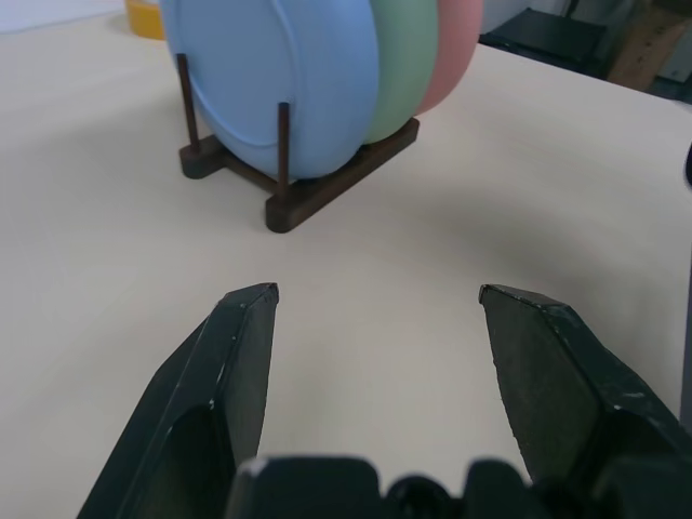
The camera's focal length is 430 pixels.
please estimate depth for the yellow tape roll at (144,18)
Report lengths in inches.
approx. 21.3 in
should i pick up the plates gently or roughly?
gently
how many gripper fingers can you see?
there are two gripper fingers in view.
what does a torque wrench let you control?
how tightly a bolt is turned
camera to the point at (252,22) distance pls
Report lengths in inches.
approx. 9.7 in
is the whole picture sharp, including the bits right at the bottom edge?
no, the dark parts right at the bottom edge look blurry.
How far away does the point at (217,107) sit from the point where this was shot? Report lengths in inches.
approx. 12.3 in
